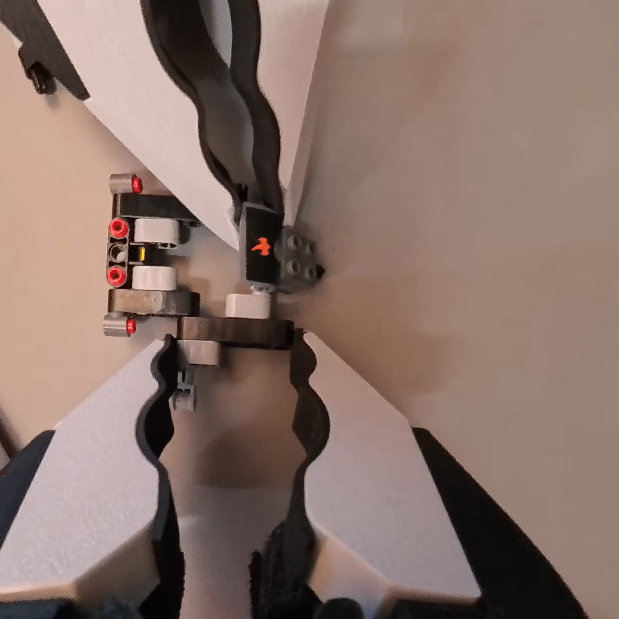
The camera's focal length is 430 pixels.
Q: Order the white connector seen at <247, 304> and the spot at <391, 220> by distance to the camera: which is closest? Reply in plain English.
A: the white connector seen at <247, 304>
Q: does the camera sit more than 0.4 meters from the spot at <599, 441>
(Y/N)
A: N.
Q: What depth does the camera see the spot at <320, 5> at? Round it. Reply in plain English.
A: The spot at <320, 5> sits about 0.11 meters away.
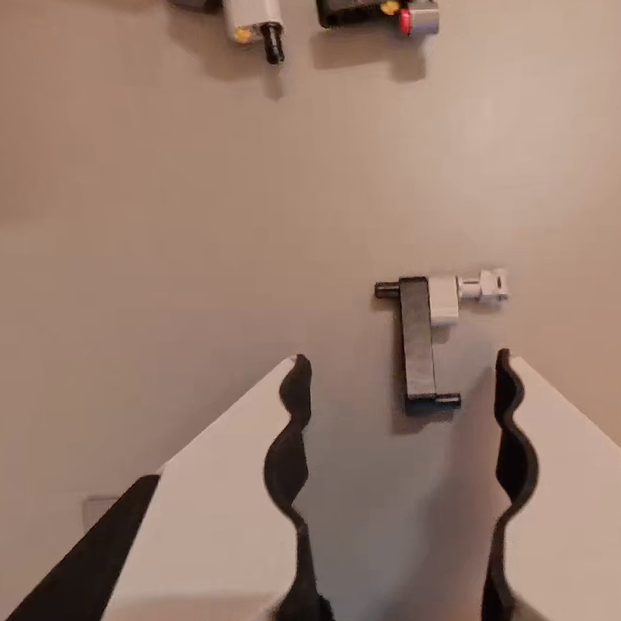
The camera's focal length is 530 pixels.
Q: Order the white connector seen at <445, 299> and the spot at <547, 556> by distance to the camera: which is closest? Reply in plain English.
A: the spot at <547, 556>
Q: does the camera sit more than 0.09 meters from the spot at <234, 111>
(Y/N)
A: Y.
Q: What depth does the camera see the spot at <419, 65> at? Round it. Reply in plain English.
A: The spot at <419, 65> sits about 0.17 meters away.
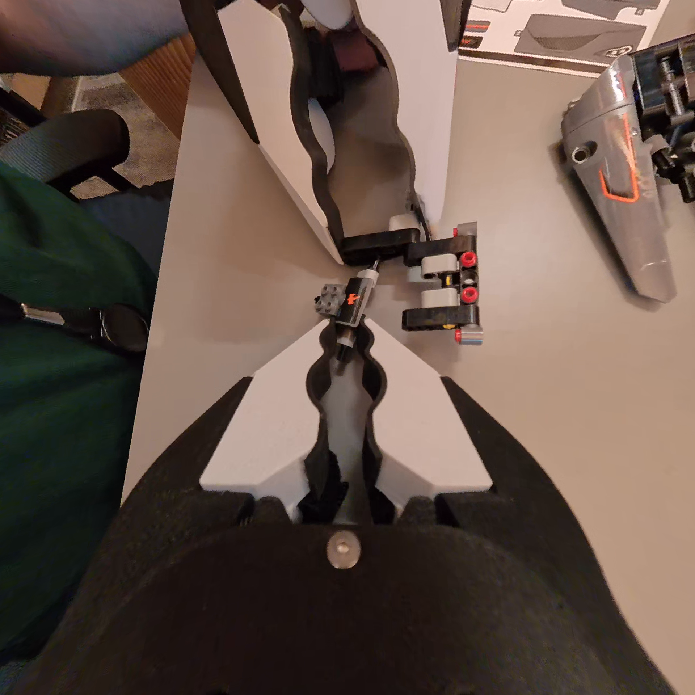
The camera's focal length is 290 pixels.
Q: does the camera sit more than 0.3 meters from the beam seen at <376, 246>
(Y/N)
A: N.
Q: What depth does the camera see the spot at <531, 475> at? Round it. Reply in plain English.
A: The spot at <531, 475> sits about 0.07 meters away.
